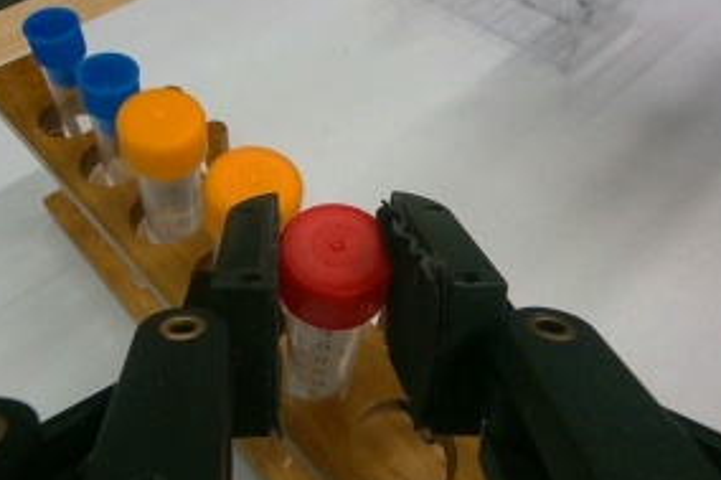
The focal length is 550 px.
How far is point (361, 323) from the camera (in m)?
0.09
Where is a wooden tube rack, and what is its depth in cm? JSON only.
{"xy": [354, 471], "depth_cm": 11.7}
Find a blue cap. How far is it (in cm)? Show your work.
Position in the image: (107, 72)
Endpoints: (107, 54), (107, 133)
Apparent size = 133 - 54 = 79 px
Physical size ≈ 2.1 cm
Distance from the camera = focal length · physical size / apparent size = 550 · 2.1 / 79 = 14.6 cm
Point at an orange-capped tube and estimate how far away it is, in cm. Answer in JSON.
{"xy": [161, 115], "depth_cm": 12.7}
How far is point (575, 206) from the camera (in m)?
0.27
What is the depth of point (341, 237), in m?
0.09
